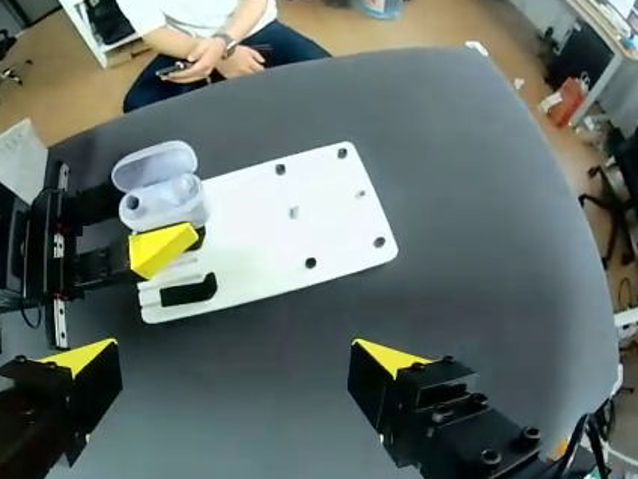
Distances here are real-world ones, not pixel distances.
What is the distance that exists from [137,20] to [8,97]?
2.257 metres

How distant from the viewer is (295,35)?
0.868 m

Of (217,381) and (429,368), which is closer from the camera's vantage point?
(429,368)

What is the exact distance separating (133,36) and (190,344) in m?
1.968

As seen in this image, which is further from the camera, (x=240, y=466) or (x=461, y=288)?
(x=461, y=288)

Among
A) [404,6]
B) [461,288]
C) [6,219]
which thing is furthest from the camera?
[404,6]

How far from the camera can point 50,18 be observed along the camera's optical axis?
74.82 inches

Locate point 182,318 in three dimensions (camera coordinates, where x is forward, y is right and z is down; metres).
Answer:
(0.322, -0.147, 0.089)

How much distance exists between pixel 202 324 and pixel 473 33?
94.70 inches

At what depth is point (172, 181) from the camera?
0.158 meters

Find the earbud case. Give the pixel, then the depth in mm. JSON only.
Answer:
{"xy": [160, 190], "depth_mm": 156}

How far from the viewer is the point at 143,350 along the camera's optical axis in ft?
1.007

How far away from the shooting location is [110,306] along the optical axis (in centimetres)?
32.1

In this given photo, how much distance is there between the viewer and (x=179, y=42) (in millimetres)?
666

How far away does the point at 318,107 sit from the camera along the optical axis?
0.425m

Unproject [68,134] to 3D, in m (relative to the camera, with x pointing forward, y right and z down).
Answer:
(1.335, -1.396, -0.619)

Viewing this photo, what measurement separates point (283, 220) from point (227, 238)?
0.066 m

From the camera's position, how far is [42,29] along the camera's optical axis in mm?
1825
